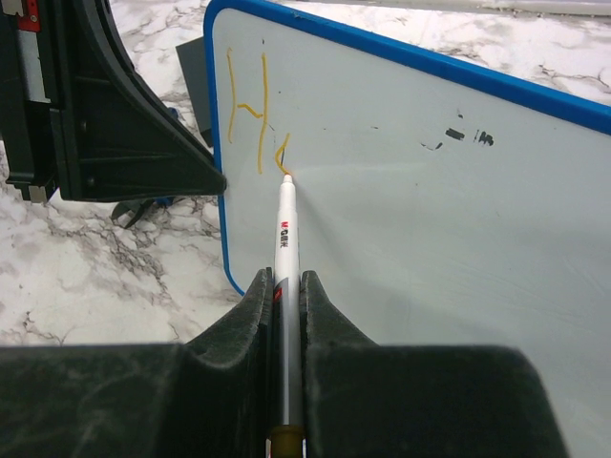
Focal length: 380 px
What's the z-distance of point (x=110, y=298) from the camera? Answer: 34.0cm
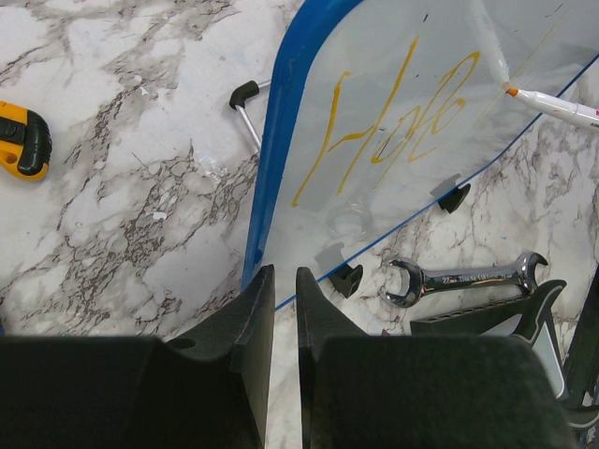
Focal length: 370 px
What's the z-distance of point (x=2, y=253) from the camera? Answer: 19.9cm
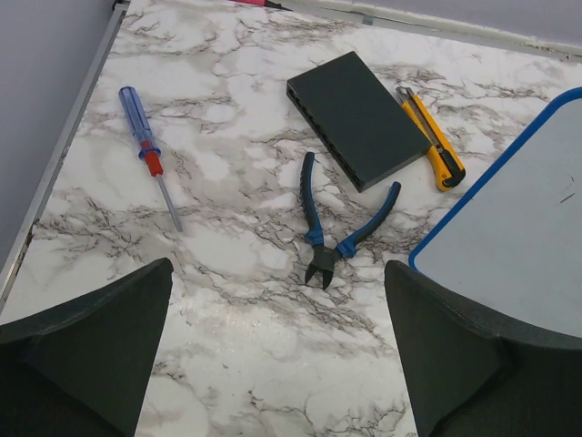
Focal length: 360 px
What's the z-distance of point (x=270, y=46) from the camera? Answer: 47.0cm
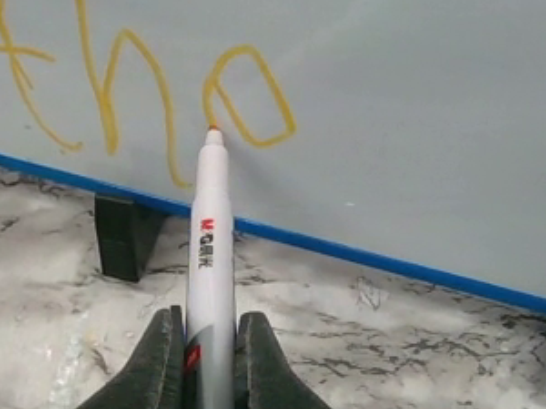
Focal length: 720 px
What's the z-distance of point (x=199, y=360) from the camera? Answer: 12.5cm
